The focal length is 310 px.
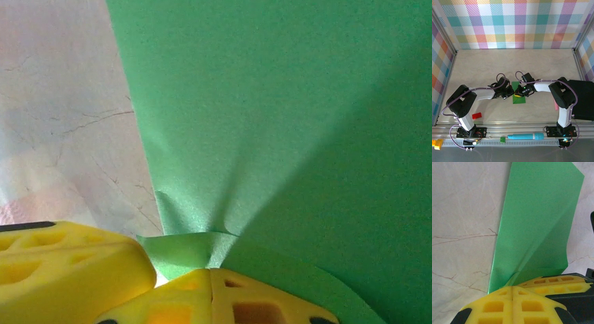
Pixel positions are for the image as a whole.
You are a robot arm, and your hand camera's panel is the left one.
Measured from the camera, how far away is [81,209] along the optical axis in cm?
15.5

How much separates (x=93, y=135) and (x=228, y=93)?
2.71 inches

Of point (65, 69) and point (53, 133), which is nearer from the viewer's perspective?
point (65, 69)

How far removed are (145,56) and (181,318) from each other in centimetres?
6.4

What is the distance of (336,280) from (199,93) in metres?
0.049

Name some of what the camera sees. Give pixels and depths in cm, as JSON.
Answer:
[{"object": "paper", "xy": [314, 98], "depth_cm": 5.3}]

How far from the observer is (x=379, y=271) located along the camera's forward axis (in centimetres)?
5.7

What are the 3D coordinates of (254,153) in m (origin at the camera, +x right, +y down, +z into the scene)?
(0.008, -0.002, 0.066)

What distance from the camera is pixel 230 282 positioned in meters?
0.080

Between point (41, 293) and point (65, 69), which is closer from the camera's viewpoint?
point (41, 293)

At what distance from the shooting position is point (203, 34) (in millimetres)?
63

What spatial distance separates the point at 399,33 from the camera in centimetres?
4.2

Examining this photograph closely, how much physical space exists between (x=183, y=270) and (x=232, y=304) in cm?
3.5

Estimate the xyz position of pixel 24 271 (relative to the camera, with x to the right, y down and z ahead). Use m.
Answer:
(-0.048, 0.028, 0.076)

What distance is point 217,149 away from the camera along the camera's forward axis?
7.3 cm

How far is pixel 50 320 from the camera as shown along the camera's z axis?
0.064 meters

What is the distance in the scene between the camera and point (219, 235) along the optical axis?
8.4cm

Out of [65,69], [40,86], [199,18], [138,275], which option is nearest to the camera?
[199,18]
